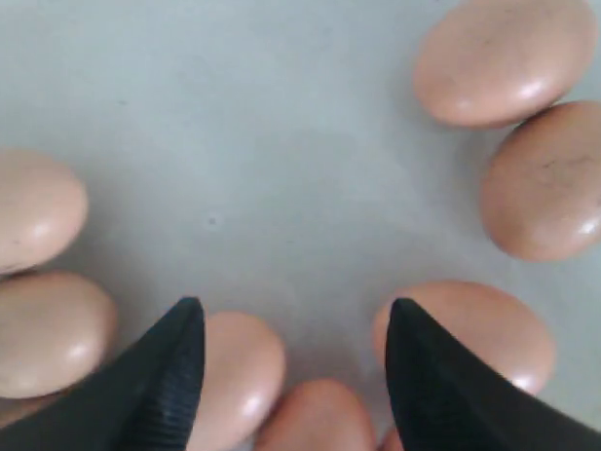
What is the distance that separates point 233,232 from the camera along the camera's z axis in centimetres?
19.6

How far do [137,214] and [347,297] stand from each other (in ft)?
0.30

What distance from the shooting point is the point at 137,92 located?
19.1 cm

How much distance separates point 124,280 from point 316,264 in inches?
3.11

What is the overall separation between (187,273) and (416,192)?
0.10 m

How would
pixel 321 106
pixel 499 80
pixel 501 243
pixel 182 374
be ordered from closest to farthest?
pixel 182 374 → pixel 499 80 → pixel 501 243 → pixel 321 106

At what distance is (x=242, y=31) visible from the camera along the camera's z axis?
0.19 m

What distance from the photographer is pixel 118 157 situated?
7.65 inches

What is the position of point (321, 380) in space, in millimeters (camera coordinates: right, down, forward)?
(8, 57, 182)

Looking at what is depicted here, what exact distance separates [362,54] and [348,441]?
5.55 inches

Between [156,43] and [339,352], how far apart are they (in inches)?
5.67

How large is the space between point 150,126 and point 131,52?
30 mm

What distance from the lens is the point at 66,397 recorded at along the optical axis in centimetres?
7.6

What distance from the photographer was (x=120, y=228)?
19.7 centimetres

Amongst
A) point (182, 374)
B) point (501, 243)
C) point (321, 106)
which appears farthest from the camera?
point (321, 106)

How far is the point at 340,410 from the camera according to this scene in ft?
0.56

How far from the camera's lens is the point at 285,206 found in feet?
0.64

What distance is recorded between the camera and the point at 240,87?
0.622 feet

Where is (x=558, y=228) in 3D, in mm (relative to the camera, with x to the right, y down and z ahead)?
(78, 1, 146)

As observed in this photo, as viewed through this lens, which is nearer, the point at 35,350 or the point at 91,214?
the point at 35,350

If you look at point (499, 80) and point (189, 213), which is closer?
point (499, 80)

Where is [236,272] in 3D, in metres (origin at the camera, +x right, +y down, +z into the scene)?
(-0.026, 0.019, 0.197)
